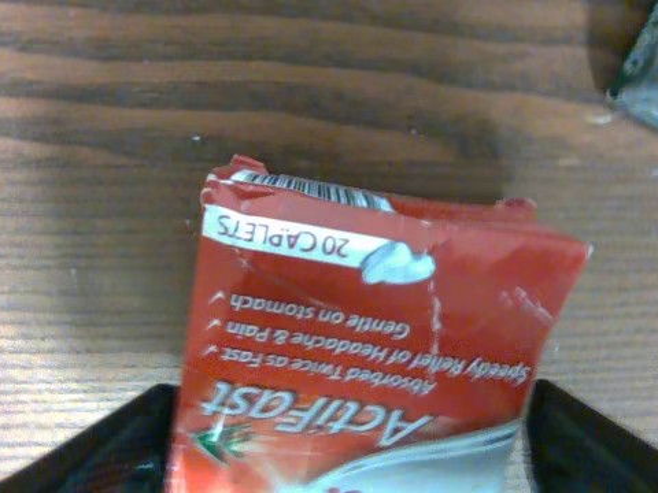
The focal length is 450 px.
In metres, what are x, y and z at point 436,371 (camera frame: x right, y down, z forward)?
(0.018, 0.021, 0.075)

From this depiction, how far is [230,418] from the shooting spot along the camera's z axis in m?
0.076

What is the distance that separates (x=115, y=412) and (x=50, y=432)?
60 mm

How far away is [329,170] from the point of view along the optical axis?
111 millimetres

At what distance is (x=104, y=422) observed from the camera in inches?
2.98

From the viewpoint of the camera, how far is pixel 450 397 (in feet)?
0.251

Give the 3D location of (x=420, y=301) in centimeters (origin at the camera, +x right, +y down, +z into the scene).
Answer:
(1.5, 0.9, 7.3)

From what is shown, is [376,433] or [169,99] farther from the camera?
[169,99]

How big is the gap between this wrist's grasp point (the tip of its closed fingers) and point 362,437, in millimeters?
19

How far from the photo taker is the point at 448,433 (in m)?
0.078

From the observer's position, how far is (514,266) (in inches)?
2.87

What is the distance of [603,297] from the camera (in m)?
0.122

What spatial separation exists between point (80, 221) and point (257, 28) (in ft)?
0.208

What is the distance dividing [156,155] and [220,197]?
48 millimetres

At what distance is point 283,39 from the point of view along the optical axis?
4.11 inches

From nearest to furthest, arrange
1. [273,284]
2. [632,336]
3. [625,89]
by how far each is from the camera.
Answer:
[273,284], [625,89], [632,336]

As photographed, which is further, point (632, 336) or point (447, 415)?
point (632, 336)

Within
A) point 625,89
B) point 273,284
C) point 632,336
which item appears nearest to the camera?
point 273,284

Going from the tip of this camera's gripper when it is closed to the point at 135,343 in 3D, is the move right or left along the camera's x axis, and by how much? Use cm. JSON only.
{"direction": "left", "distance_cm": 5.3}

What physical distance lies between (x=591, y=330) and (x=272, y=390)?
0.097 metres

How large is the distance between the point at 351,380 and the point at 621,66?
0.337 ft

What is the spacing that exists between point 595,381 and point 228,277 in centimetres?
11.5

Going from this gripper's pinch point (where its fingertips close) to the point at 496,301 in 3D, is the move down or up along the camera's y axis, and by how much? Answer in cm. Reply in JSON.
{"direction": "up", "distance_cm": 2.5}

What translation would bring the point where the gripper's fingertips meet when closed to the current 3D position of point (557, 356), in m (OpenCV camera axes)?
(0.063, -0.002, 0.029)

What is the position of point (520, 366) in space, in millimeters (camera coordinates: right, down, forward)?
(34, 21, 77)

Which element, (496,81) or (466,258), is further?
(496,81)

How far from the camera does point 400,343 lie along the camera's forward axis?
0.074 metres
